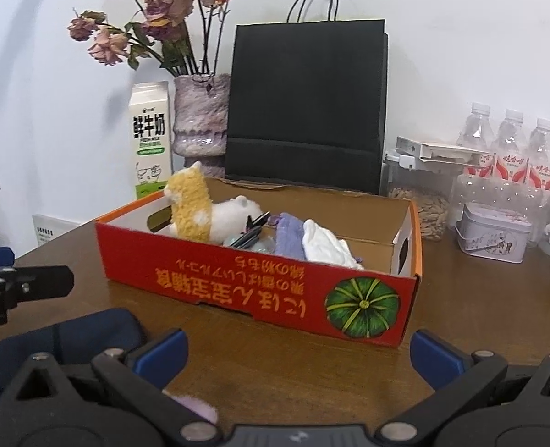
farther one between the surface at (193, 261) and the surface at (297, 25): the surface at (297, 25)
3D distance between the surface at (503, 76) and the surface at (297, 25): 14.0 in
the surface at (442, 210) depth from viewpoint: 18.2 in
